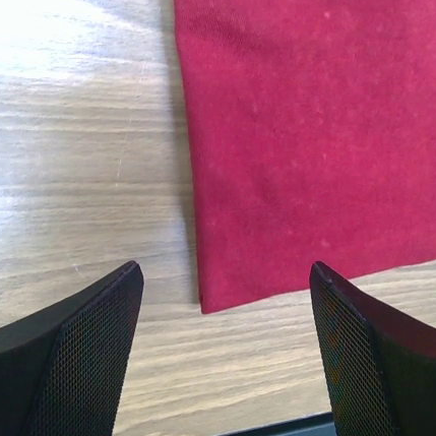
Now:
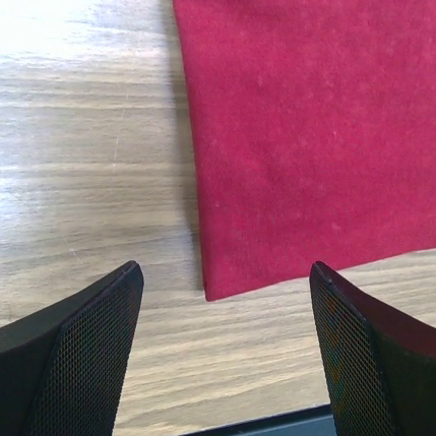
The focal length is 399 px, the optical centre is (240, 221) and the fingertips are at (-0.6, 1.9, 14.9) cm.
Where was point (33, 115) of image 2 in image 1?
[41, 138]
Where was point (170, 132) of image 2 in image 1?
[169, 154]
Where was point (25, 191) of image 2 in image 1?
[32, 209]
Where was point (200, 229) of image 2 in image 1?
[197, 245]
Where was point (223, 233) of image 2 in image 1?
[218, 249]
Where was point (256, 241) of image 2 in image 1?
[250, 256]
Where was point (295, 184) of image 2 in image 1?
[287, 203]
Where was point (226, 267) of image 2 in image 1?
[221, 281]
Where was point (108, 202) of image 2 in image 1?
[110, 220]
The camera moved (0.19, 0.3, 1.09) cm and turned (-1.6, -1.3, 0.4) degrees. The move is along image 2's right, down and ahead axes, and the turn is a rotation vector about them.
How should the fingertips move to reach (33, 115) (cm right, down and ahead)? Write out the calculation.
Match in image 1: (41, 138)
Lens distortion: small
Corrected for the turn = (41, 138) rotated by (1.6, 1.3, -0.4) degrees = (50, 129)
Shift in x = 50 - 33 = 17 px
Pixels from centre = 50 - 240 = -190 px
Depth = (focal length * move right - pixels from centre * move ahead) / shift = (399 * 0.19 - (-190) * 1.09) / 17 = (75.81 - (-207.1)) / 17 = 282.91 / 17 = 16.6 cm
Right of the camera = (x - centre x) * depth / focal length = (33 - 240) * 16.6 / 399 = -8.6 cm
Down from the camera = (y - centre y) * depth / focal length = (115 - 221) * 16.6 / 399 = -4.4 cm
Offset = (right, down, depth) - fingertips = (-8.6, -4.4, 16.6) - (-0.6, 1.9, 14.9) = (-8.0, -6.3, 1.7) cm
Between the fingers? no
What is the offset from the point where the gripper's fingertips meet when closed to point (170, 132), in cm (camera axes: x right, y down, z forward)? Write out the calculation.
Match in image 1: (169, 154)
Lens distortion: small
Corrected for the turn = (169, 154) rotated by (1.6, 1.3, -0.4) degrees = (177, 143)
Shift in y = 143 - 132 = 11 px
Pixels from centre = 143 - 221 = -78 px
Depth = (focal length * move down - pixels from centre * move ahead) / shift = (399 * 0.3 - (-78) * 1.09) / 11 = (119.7 - (-85.02)) / 11 = 204.72 / 11 = 18.6 cm
Right of the camera = (x - centre x) * depth / focal length = (170 - 240) * 18.6 / 399 = -3.3 cm
Down from the camera = (y - centre y) * depth / focal length = (132 - 221) * 18.6 / 399 = -4.1 cm
Offset = (right, down, depth) - fingertips = (-3.3, -4.1, 18.6) - (-0.6, 1.9, 14.9) = (-2.7, -6.0, 3.7) cm
Between the fingers? no
